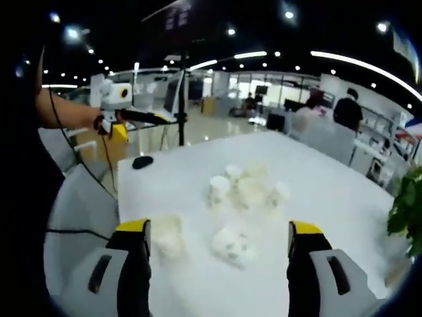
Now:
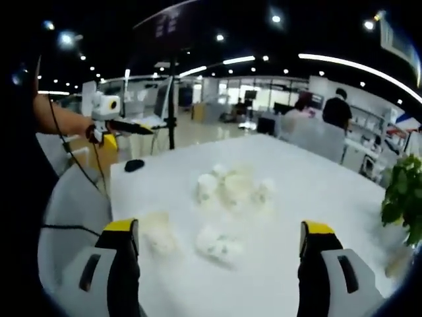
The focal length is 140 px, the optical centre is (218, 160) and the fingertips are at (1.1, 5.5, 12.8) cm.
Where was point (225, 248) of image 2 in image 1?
[235, 253]
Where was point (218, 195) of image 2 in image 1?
[230, 198]
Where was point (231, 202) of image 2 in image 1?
[243, 206]
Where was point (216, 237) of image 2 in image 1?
[227, 242]
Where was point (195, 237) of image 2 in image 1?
[206, 241]
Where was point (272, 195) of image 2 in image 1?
[284, 199]
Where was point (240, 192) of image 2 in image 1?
[252, 196]
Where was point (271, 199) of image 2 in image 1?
[283, 203]
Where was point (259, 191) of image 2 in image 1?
[272, 195]
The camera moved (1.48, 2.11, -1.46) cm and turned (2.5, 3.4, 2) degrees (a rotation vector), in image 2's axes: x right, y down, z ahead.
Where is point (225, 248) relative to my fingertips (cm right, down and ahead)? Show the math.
In image 1: (235, 253)
Lens distortion: too large to triangulate
Estimated depth ≈ 26.1 cm
Right of the camera ≈ 1.5 cm
Down from the camera ≈ 19.1 cm
From the fingertips = (right, down, depth) - fingertips = (1.5, 19.1, 26.1) - (1.1, 5.5, 12.8) = (0.4, 13.6, 13.3) cm
Between the fingers? no
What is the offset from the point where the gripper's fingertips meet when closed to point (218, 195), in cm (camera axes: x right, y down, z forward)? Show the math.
In image 1: (230, 198)
Lens distortion: small
With the camera's turn undone = (230, 198) rotated by (-2.5, -3.4, -2) degrees = (223, 204)
Disparity in y = 204 - 195 = 9 px, too small to triangulate
Estimated depth ≈ 36.6 cm
Right of the camera = (x - centre x) · depth / focal length = (218 - 218) · 36.6 / 140 = 0.0 cm
Down from the camera = (y - centre y) · depth / focal length = (195 - 160) · 36.6 / 140 = 9.2 cm
From the fingertips = (right, down, depth) - fingertips = (0.0, 9.2, 36.6) - (1.1, 5.5, 12.8) = (-1.1, 3.7, 23.8) cm
Between the fingers? no
